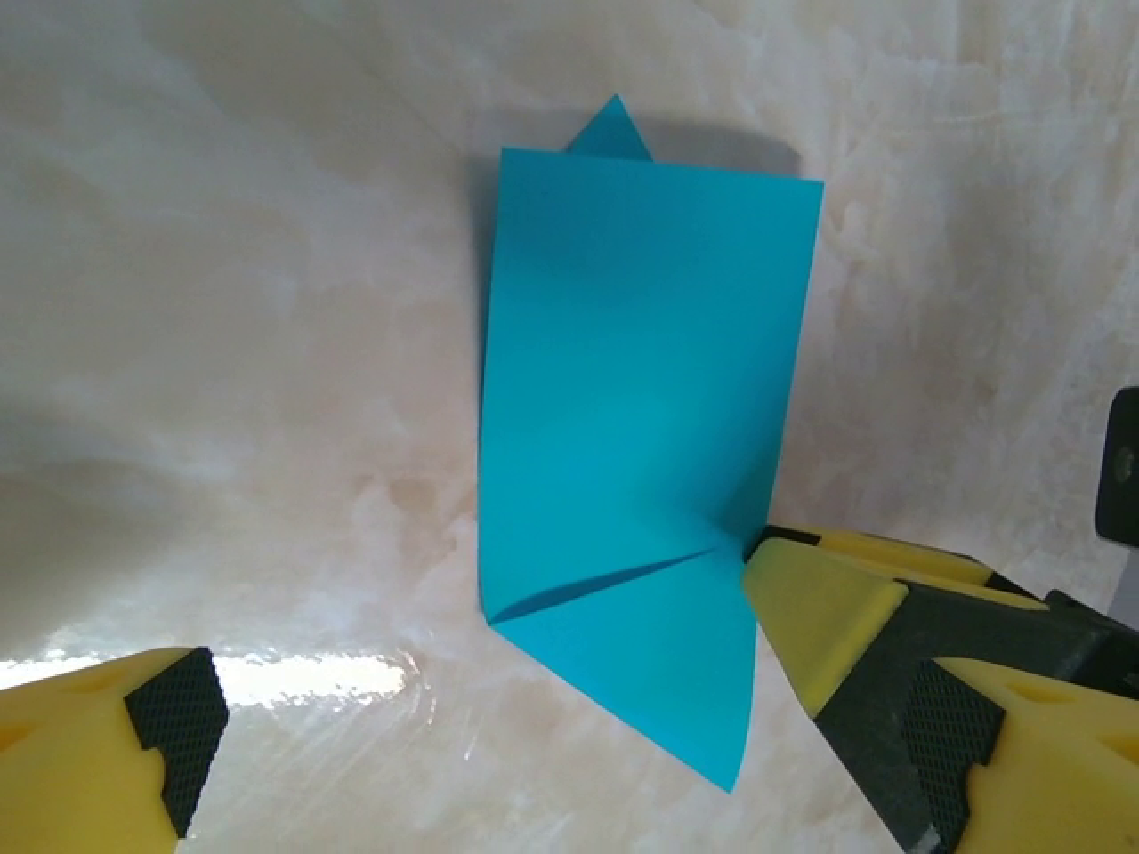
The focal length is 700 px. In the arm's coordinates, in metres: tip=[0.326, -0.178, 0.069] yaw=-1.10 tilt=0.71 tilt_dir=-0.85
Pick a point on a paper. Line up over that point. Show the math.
Paper: pixel (650, 280)
Going straight down, the gripper lands at: (380, 547)
Gap right in the image ≈ 0.066 m
Gap up in the image ≈ 0.047 m
Image right, in the arm's axes = (cos(yaw), sin(yaw)) = (cos(-1.10), sin(-1.10)) = (0.454, -0.891)
Image up, in the arm's axes = (-sin(yaw), cos(yaw)) = (0.891, 0.454)
Move = gap right · image right + gap up · image up = 0.066 · (0.454, -0.891) + 0.047 · (0.891, 0.454) = (0.072, -0.037) m
New position = tip + move = (0.326, -0.178) + (0.072, -0.037) = (0.398, -0.215) m
Length of the move = √(0.072² + (-0.037)²) = 0.081 m
Lined up already (within 0.02 m)? 0.081 ≥ 0.02, so no
